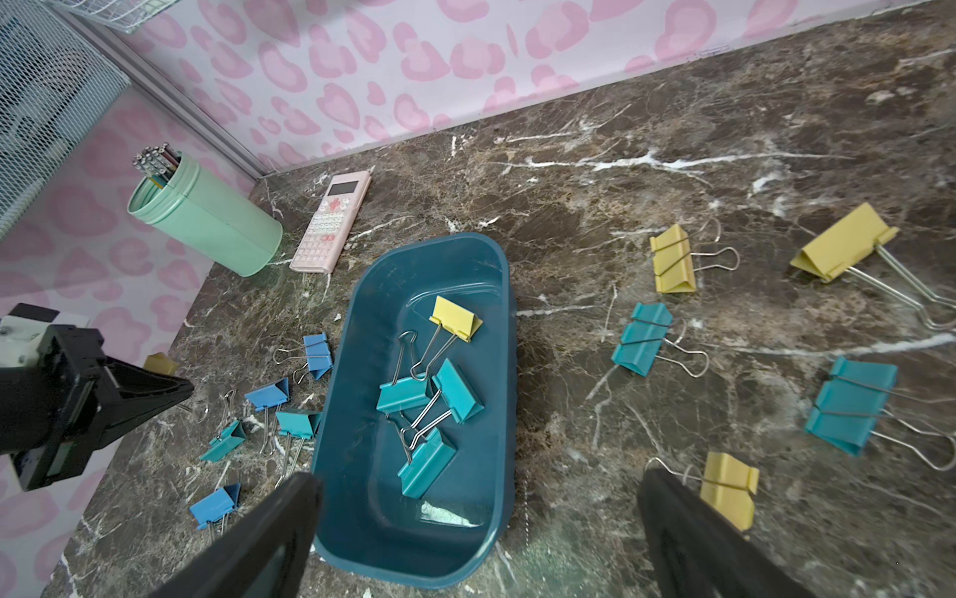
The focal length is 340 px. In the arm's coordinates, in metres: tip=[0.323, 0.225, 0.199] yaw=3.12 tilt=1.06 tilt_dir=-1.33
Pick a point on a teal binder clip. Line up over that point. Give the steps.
Teal binder clip: pixel (433, 455)
Going straight down, the gripper lands at: (581, 507)
Offset right in the picture ~ -0.113 m
Offset up in the picture ~ 0.035 m
Picture right, in the arm's axes = (cos(yaw), sin(yaw)) = (cos(3.12), sin(3.12)) = (-1.000, 0.022)
Picture up, in the arm's axes = (-sin(yaw), cos(yaw)) = (-0.022, -1.000)
Move = offset right * picture right + offset up * picture up = -0.113 * (-1.000, 0.022) + 0.035 * (-0.022, -1.000) = (0.112, -0.037) m
Target = tip + move = (0.323, 0.225) + (0.112, -0.037) = (0.435, 0.188) m
Length of the move = sqrt(0.112**2 + (-0.037)**2) = 0.118 m
Lined up already (within 0.02 m)? 0.118 >= 0.02, so no
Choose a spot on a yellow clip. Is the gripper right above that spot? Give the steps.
Yellow clip: pixel (844, 243)
Going straight down, the gripper lands at: (581, 507)
Offset right in the picture ~ 0.201 m
Offset up in the picture ~ 0.146 m
Picture right, in the arm's axes = (cos(yaw), sin(yaw)) = (cos(3.12), sin(3.12)) = (-1.000, 0.022)
Picture up, in the arm's axes = (-sin(yaw), cos(yaw)) = (-0.022, -1.000)
Move = offset right * picture right + offset up * picture up = 0.201 * (-1.000, 0.022) + 0.146 * (-0.022, -1.000) = (-0.204, -0.142) m
Target = tip + move = (0.323, 0.225) + (-0.204, -0.142) = (0.119, 0.083) m
Length of the move = sqrt((-0.204)**2 + (-0.142)**2) = 0.249 m
Lined up (within 0.02 m)? 0.249 >= 0.02, so no
